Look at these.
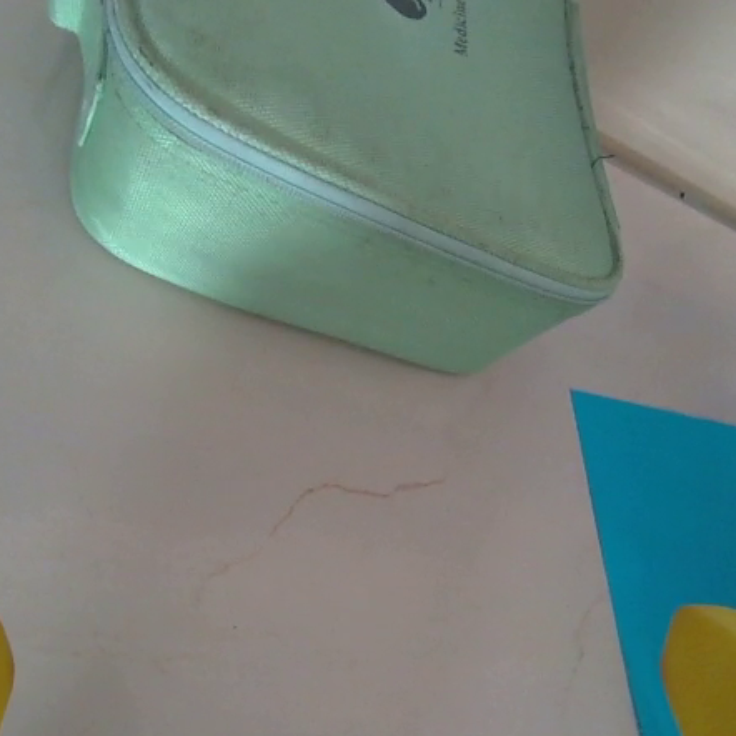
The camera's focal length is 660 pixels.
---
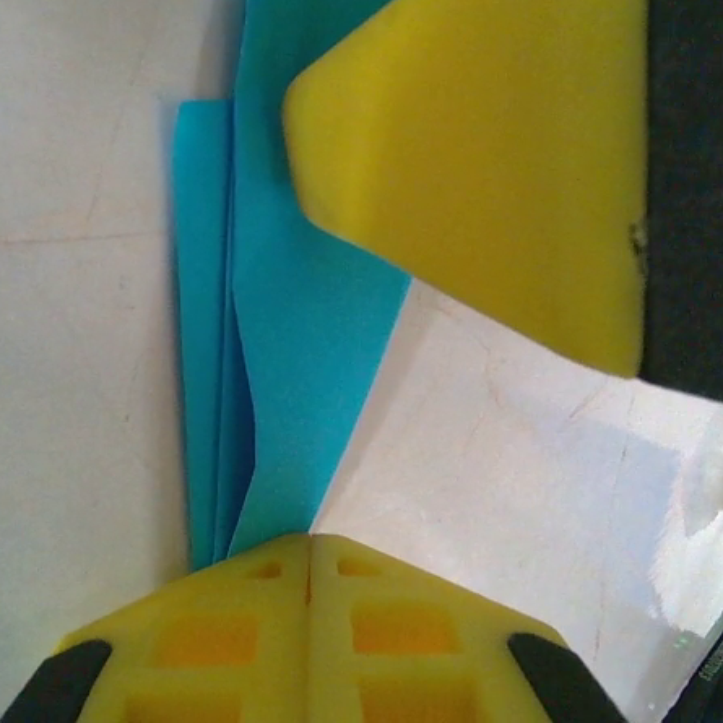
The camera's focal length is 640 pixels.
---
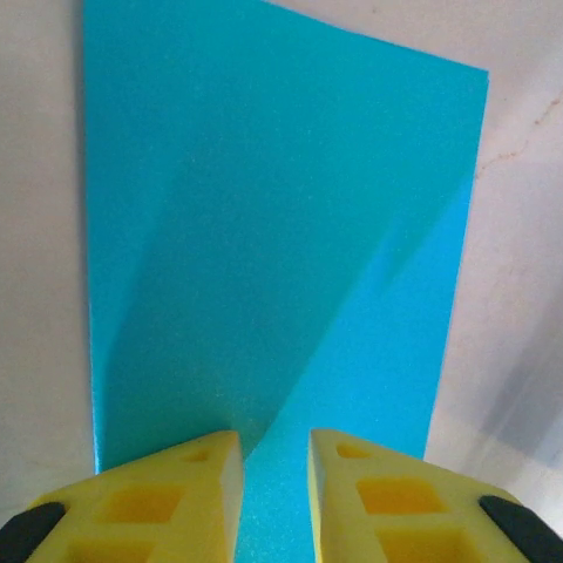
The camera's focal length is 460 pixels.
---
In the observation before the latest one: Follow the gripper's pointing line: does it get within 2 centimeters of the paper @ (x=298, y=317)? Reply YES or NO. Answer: NO.
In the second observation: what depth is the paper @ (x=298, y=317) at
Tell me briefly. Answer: It's about 8.1 centimeters away.
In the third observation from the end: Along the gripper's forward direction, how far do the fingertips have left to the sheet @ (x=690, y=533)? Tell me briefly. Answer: The sheet @ (x=690, y=533) is 24.6 centimeters ahead.
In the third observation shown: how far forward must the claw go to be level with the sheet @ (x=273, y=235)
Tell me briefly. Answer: 1.2 centimeters more.
